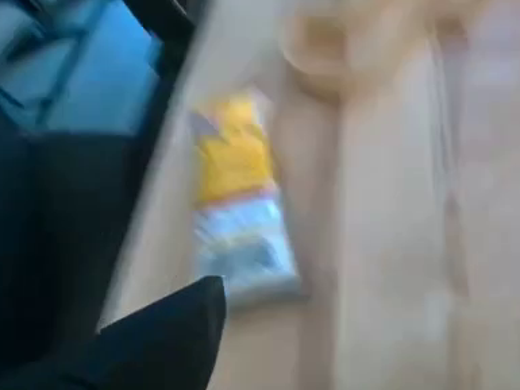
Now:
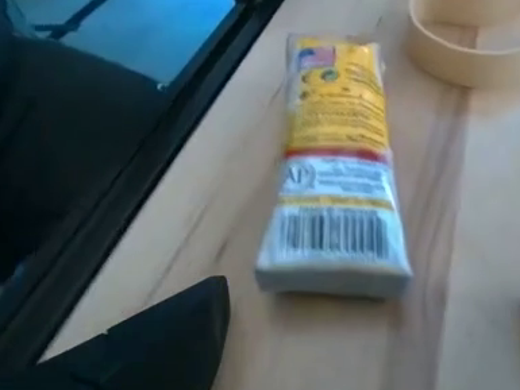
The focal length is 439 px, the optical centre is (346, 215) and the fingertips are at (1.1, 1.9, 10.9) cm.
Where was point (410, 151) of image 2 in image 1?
[301, 167]
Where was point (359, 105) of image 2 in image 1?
[243, 158]
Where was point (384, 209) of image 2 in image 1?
[271, 234]
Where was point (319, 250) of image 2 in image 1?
[231, 278]
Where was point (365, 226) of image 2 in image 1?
[258, 251]
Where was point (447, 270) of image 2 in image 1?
[337, 258]
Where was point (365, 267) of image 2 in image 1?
[264, 282]
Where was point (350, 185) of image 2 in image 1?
[244, 223]
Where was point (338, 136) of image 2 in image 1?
[231, 186]
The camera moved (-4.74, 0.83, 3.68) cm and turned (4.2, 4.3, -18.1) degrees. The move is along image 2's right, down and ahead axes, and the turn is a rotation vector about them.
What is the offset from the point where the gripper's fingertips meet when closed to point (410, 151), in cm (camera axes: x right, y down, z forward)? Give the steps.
In image 1: (301, 167)
Lens distortion: small
Without the rotation = (301, 167) rotated by (-4.2, -4.3, 18.1) degrees = (281, 182)
Parallax in x = 281 - 410 = -129 px
Pixels from centre = 281 - 346 = -65 px
Depth = (focal length * move right - pixels from centre * move ahead) / parallax = (439 * (-4.74) - (-65) * 3.68) / (-129) = (-2080.86 - (-239.2)) / (-129) = -1841.66 / (-129) = 14.3 cm
Right of the camera = (x - centre x) * depth / focal length = (410 - 346) * 14.3 / 439 = 2.1 cm
Down from the camera = (y - centre y) * depth / focal length = (151 - 215) * 14.3 / 439 = -2.1 cm
From the fingertips = (right, down, depth) - fingertips = (2.1, -2.1, 14.3) - (1.1, 1.9, 10.9) = (1.0, -4.0, 3.4) cm
Would the fingertips close on that exact spot? no
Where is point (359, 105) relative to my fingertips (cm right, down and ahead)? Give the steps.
In image 1: (243, 158)
Lens distortion: small
Without the rotation = (243, 158) rotated by (-4.2, -4.3, 18.1) degrees = (227, 155)
Parallax in x = 227 - 359 = -132 px
Pixels from centre = 227 - 346 = -119 px
Depth = (focal length * move right - pixels from centre * move ahead) / parallax = (439 * (-4.74) - (-119) * 3.68) / (-132) = (-2080.86 - (-437.92)) / (-132) = -1642.94 / (-132) = 12.4 cm
Right of the camera = (x - centre x) * depth / focal length = (359 - 346) * 12.4 / 439 = 0.4 cm
Down from the camera = (y - centre y) * depth / focal length = (105 - 215) * 12.4 / 439 = -3.1 cm
From the fingertips = (right, down, depth) - fingertips = (0.4, -3.1, 12.4) - (1.1, 1.9, 10.9) = (-0.7, -5.0, 1.5) cm
Would the fingertips close on that exact spot? no
